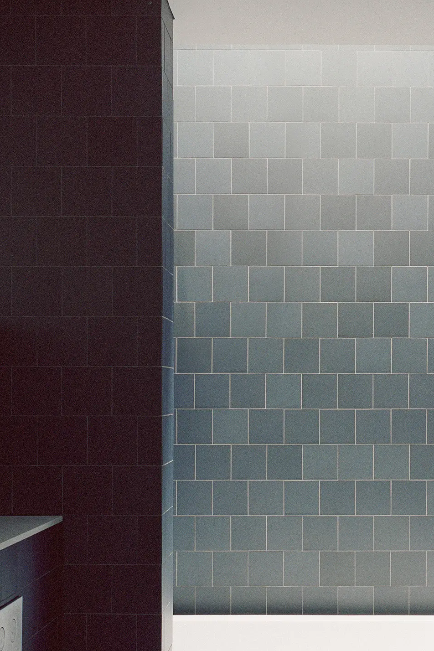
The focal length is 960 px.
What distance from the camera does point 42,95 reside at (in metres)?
2.95

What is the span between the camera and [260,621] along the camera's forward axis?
358 cm

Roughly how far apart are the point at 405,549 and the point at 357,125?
1.67m

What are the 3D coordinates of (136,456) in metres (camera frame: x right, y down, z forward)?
(-0.23, 0.39, 2.82)

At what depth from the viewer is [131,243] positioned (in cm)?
288

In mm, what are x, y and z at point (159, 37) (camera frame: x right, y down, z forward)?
(-161, -823, 2926)

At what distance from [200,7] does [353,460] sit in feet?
5.67

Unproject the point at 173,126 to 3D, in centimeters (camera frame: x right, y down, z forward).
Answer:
(-15, -71, 364)

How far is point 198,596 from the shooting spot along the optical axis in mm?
3709

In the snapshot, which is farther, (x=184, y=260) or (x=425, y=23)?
(x=184, y=260)

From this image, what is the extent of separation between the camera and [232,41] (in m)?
3.25

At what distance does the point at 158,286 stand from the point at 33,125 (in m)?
0.60

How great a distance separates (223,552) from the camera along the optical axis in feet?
12.2

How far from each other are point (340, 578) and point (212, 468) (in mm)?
667

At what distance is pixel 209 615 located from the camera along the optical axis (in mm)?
3677

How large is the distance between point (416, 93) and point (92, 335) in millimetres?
1774

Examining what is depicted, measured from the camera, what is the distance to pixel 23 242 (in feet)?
9.58

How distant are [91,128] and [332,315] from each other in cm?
130

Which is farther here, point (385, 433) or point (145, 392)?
point (385, 433)

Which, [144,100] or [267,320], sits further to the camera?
[267,320]

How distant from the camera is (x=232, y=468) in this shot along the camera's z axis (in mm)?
3766
